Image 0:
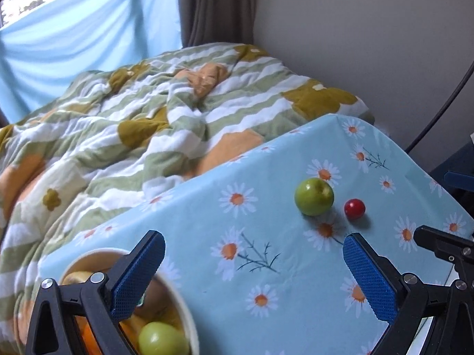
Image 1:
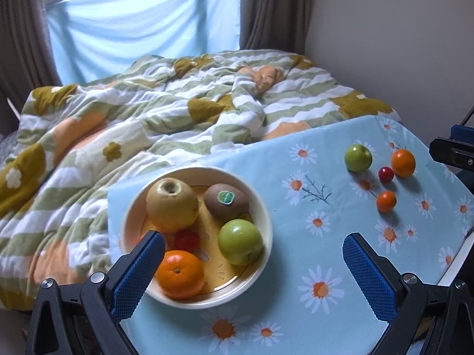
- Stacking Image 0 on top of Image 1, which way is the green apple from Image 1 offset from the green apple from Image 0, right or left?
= left
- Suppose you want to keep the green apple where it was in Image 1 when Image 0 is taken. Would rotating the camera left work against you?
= yes
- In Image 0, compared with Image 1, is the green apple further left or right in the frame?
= right
